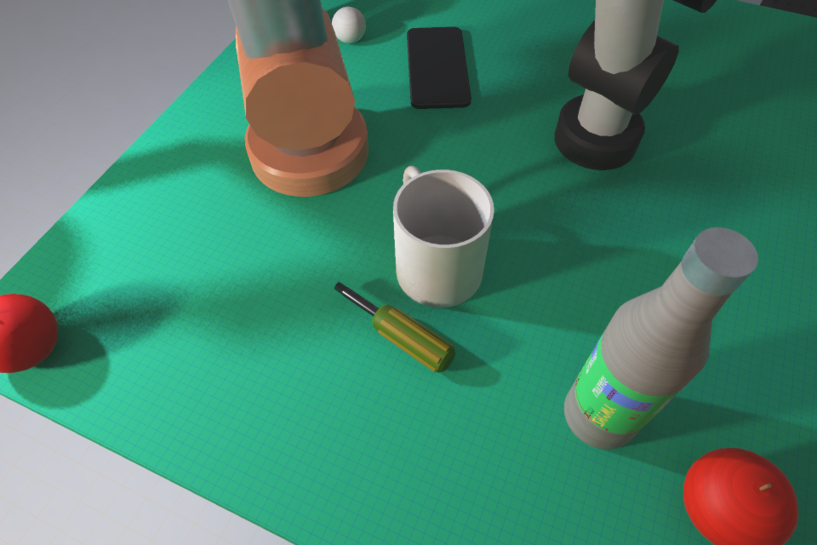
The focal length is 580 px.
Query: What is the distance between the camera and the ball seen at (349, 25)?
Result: 71.8cm
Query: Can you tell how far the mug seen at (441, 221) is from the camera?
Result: 55.8cm
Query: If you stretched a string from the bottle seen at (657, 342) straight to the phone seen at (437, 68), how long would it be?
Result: 48.5cm
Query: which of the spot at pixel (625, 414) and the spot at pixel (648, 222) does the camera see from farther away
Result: the spot at pixel (648, 222)
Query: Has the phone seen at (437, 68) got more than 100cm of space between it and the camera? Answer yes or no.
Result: no
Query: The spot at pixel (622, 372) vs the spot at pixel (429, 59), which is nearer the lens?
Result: the spot at pixel (622, 372)
